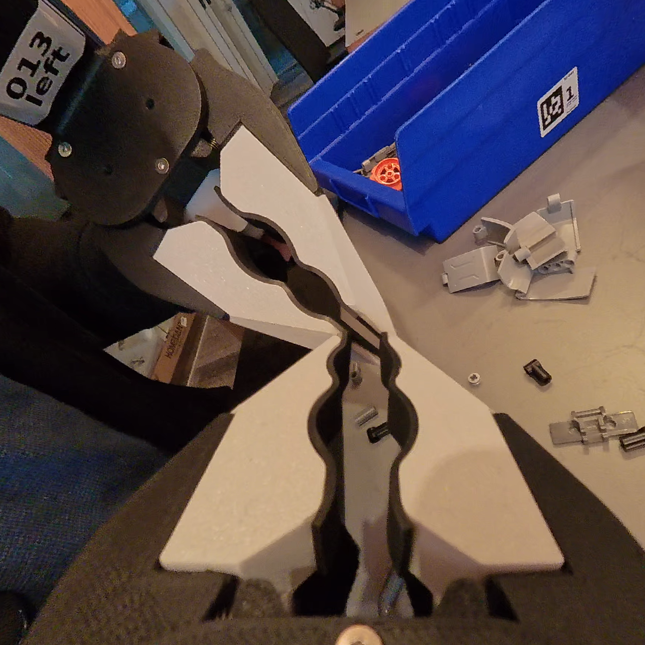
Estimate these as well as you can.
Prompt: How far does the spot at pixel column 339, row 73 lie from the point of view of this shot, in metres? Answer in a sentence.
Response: The distance from the camera to the spot at pixel column 339, row 73 is 0.450 metres.

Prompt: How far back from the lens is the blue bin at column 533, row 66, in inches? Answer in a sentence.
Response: The camera is separated from the blue bin at column 533, row 66 by 11.6 inches.

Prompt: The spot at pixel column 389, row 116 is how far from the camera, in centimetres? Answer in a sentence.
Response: From the viewpoint of this photo, the spot at pixel column 389, row 116 is 47.8 centimetres away.

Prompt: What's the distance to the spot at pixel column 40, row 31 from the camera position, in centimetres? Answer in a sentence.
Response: The spot at pixel column 40, row 31 lies at roughly 15.2 centimetres from the camera.

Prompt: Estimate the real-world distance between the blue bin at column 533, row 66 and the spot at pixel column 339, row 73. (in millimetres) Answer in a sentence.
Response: As the crow flies, the blue bin at column 533, row 66 to the spot at pixel column 339, row 73 is 213 millimetres.

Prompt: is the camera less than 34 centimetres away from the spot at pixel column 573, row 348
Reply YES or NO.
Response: YES

